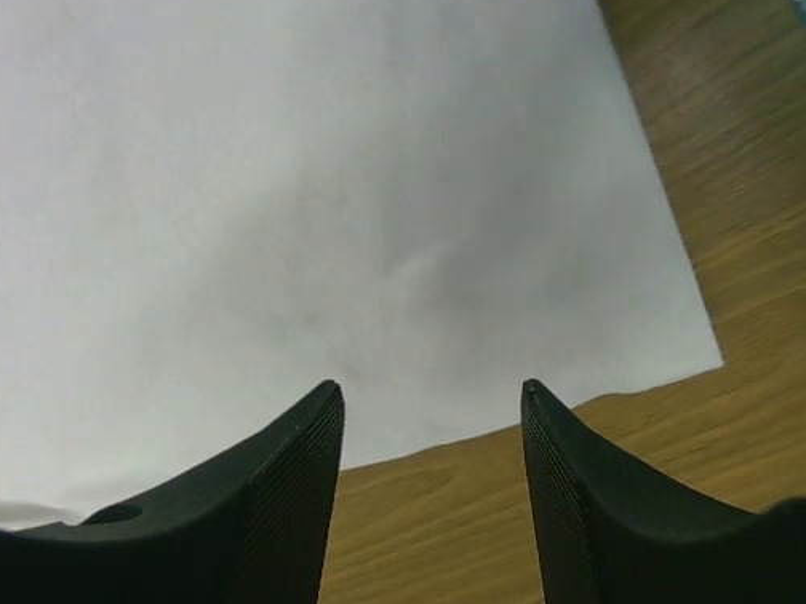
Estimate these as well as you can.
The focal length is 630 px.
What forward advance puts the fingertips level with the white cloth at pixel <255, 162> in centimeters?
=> 5.3
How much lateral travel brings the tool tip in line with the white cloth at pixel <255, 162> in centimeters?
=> left 4.5
